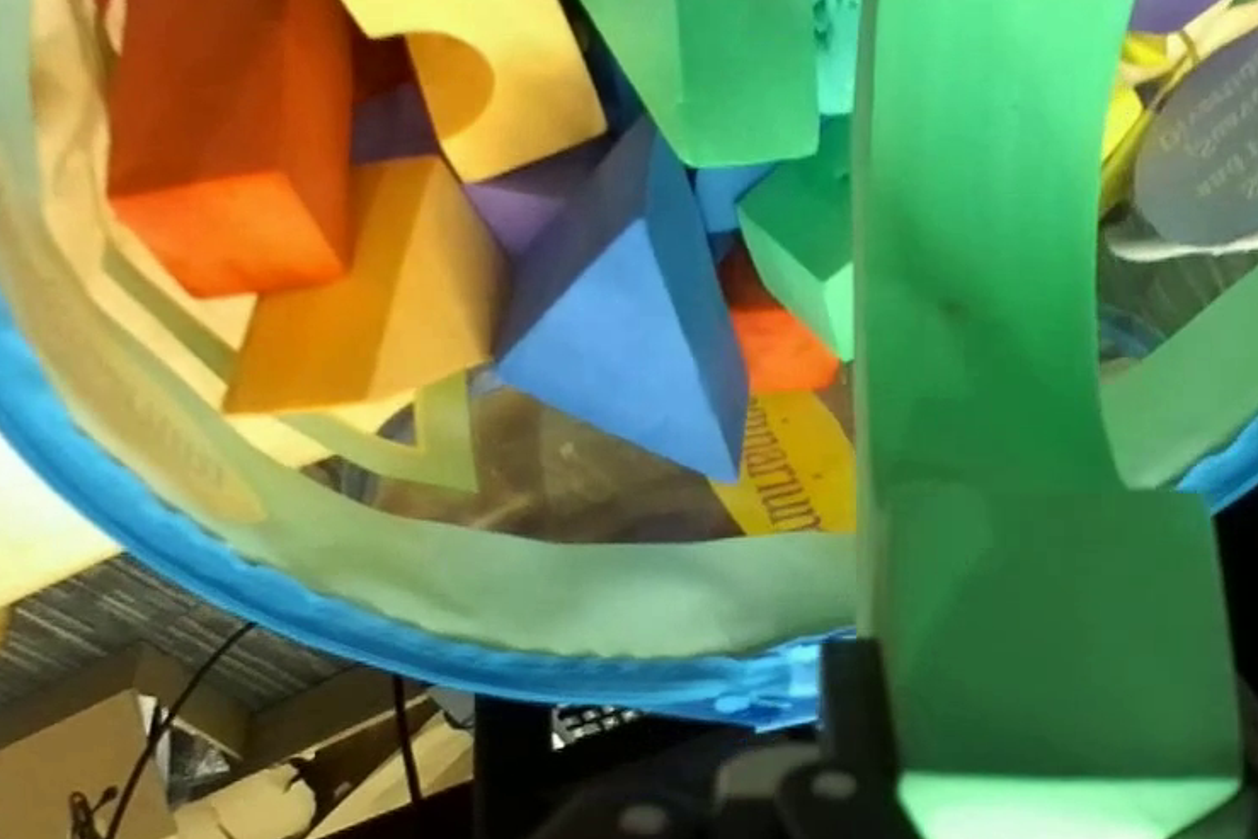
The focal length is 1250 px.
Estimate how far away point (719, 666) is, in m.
0.35
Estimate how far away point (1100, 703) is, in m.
0.14
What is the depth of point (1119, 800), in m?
0.14
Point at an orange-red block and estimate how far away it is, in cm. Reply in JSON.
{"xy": [230, 106], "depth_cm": 26.7}
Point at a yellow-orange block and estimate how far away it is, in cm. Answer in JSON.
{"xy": [366, 336], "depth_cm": 29.2}
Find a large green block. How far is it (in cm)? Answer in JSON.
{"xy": [797, 208], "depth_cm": 33.7}
